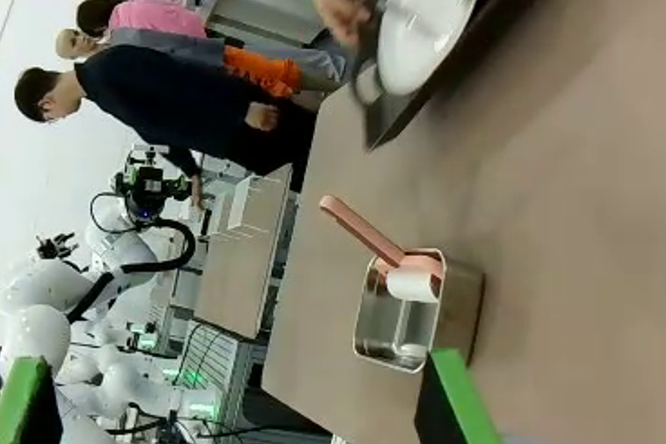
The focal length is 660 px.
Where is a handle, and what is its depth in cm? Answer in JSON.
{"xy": [348, 218], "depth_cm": 67.1}
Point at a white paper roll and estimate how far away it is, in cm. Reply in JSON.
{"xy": [409, 285], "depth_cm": 69.7}
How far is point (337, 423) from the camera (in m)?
0.870
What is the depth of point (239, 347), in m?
2.107
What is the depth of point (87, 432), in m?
0.981
